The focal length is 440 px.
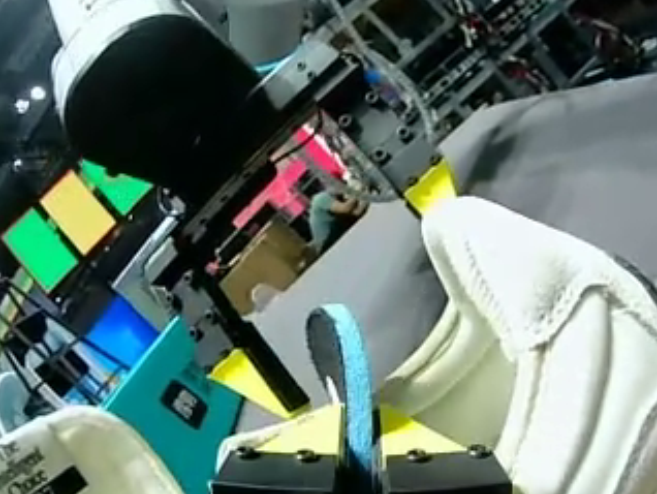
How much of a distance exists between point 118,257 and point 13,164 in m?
2.198

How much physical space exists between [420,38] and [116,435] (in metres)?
2.455

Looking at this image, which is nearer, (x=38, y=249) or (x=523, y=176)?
(x=523, y=176)

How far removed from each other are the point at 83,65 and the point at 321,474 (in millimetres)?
137

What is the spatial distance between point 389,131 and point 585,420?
12.1 cm

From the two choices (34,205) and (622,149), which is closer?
(622,149)

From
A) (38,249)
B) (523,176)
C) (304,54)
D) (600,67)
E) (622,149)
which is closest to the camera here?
(304,54)

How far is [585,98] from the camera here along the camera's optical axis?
1.376 ft

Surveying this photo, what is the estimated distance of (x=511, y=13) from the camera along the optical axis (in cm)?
214.1

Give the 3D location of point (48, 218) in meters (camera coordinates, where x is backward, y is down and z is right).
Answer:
(-5.514, -0.427, -4.171)

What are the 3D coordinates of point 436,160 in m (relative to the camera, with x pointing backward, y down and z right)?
(-0.149, -0.031, 0.038)

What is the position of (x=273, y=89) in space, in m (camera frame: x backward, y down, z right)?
(-0.171, -0.064, -0.023)

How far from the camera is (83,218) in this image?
18.636ft

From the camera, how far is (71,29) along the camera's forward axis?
19.2 cm

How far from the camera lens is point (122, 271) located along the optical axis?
5.953m

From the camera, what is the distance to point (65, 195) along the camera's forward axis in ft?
18.276

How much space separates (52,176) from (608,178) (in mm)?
6859

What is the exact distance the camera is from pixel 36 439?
4.08 inches

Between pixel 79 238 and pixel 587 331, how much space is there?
6.719m

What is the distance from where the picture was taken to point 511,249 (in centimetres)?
9.1

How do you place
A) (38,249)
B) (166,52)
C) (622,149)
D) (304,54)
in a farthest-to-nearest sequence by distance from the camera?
1. (38,249)
2. (622,149)
3. (304,54)
4. (166,52)

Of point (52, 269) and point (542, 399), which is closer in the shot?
point (542, 399)

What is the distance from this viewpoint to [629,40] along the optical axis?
6.784ft
